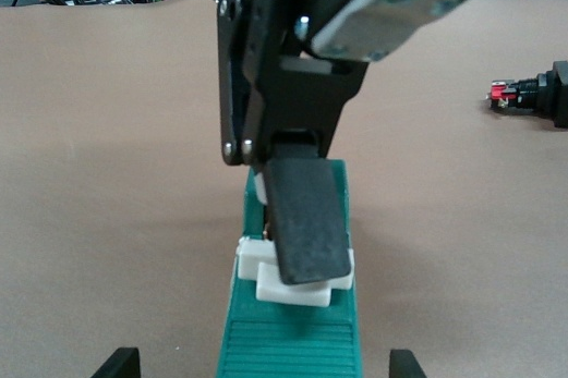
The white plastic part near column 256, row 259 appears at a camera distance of 14.6cm.
